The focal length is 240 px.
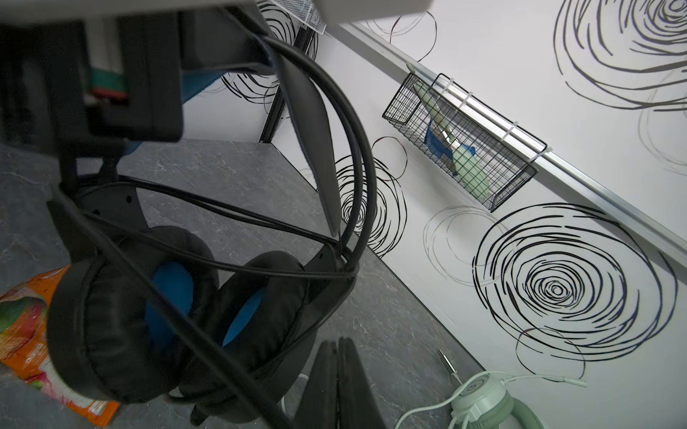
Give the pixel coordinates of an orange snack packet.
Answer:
(26, 334)

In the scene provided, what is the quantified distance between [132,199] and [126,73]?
0.466ft

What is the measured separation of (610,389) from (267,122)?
43.29 inches

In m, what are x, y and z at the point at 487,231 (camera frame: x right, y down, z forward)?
(0.367, 0.042, 0.578)

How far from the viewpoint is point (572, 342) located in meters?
0.517

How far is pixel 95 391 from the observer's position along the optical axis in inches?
5.07

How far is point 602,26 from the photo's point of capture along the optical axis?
42.1 centimetres

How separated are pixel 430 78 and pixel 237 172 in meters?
0.521

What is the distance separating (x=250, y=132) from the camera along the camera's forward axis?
838mm

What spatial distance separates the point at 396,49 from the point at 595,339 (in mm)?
741

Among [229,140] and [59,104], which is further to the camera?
[229,140]

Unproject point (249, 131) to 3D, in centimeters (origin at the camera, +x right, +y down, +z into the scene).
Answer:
(-29.8, -26.5, 83.2)

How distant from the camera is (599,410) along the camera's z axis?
0.508 meters

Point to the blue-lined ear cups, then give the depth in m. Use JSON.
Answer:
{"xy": [122, 326], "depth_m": 0.128}

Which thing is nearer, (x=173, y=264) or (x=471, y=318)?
(x=173, y=264)

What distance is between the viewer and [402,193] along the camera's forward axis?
26.88 inches

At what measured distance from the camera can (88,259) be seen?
5.45 inches

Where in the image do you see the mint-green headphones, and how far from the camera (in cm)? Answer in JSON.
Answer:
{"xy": [487, 405], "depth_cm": 39.5}

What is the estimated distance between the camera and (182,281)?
183 millimetres

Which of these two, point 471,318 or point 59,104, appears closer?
point 59,104
